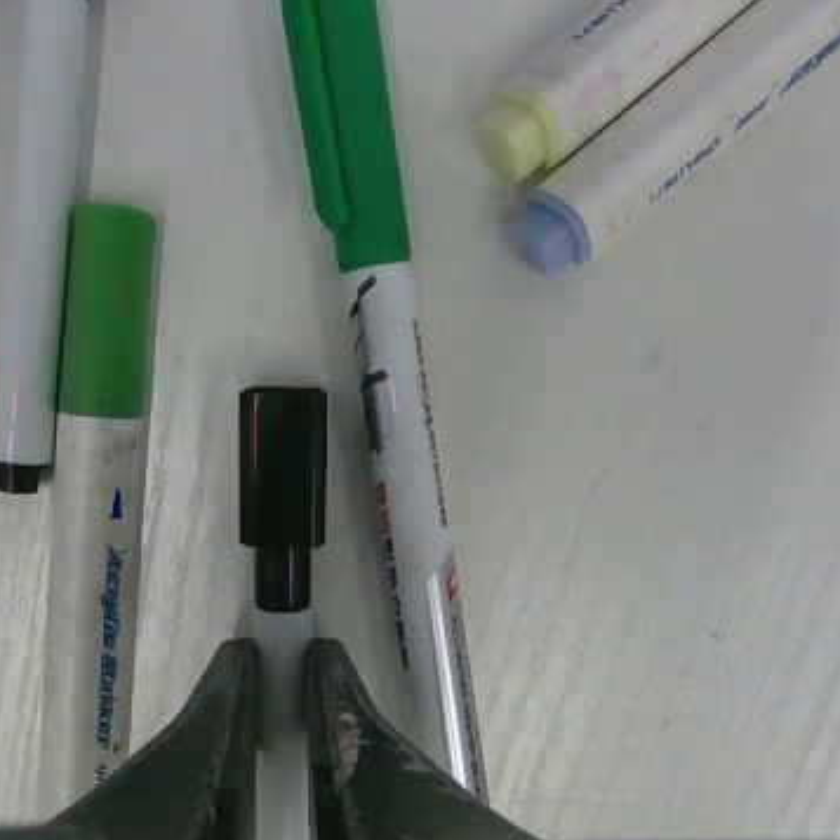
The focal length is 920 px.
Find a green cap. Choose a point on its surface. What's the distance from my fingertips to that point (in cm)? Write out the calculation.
Where the fingertips would meet: pixel (281, 660), depth ≈ 14.9 cm
Green cap: pixel (111, 238), depth ≈ 13.0 cm
Ahead = object depth − fingertip depth = 13.0 − 14.9 = -1.9 cm
Right of the fingertips ≈ -2.4 cm
Down from the fingertips ≈ -6.2 cm
Straight-line distance = √(ahead² + right² + down²) = √((-1.9)² + (-2.4)² + (-6.2)²) = 6.9 cm
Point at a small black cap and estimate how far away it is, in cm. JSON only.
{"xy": [12, 478], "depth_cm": 13.7}
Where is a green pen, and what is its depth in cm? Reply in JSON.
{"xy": [332, 24], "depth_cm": 12.2}
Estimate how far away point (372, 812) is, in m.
0.081
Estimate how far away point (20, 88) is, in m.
0.129
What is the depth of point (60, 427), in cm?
13.6
